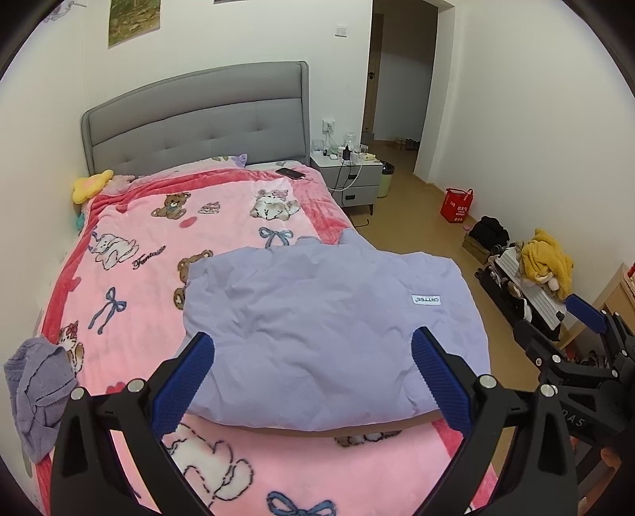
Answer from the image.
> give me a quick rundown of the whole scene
A bedroom seen through a wide-angle camera, with a pink patterned blanket on the bed and a lavender padded item laid across it. Black gripper arms with blue pads reach in from the bottom and right. Behind the bed are a nightstand and an open doorway, with clothes and other items piled along the right wall.
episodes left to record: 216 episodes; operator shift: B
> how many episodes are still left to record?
216 episodes
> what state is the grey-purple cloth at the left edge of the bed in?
crumpled, bunched up
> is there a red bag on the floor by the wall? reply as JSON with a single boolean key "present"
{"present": true}
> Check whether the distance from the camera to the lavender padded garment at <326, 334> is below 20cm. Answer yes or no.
no
